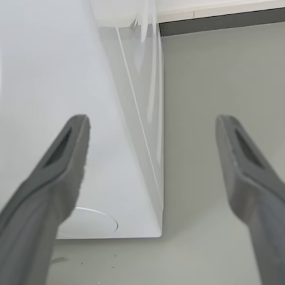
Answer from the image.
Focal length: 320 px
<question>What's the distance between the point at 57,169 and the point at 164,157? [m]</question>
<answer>0.546m.</answer>
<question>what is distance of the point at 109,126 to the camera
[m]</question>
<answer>0.303m.</answer>
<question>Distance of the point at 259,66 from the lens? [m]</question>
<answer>0.739m.</answer>
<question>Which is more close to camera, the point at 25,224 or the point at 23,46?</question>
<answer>The point at 25,224.</answer>
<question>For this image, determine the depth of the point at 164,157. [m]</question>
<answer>0.630m.</answer>
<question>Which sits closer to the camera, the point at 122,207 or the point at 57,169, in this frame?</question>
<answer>The point at 57,169.</answer>
